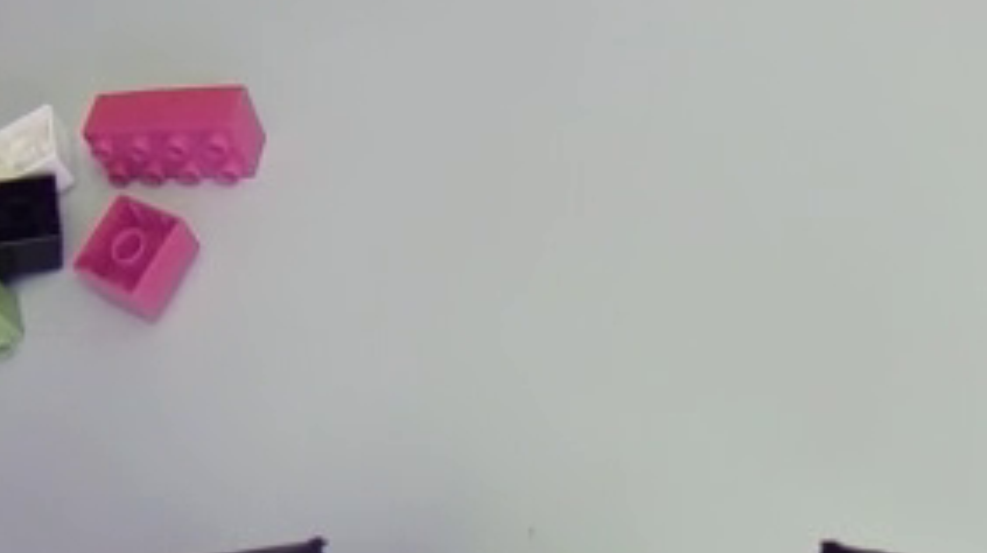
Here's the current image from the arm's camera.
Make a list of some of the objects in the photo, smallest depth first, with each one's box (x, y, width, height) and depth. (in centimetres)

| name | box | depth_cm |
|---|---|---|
| red toy brick | [74, 196, 126, 126] | 23.1 |
| red toy brick | [84, 88, 182, 98] | 24.3 |

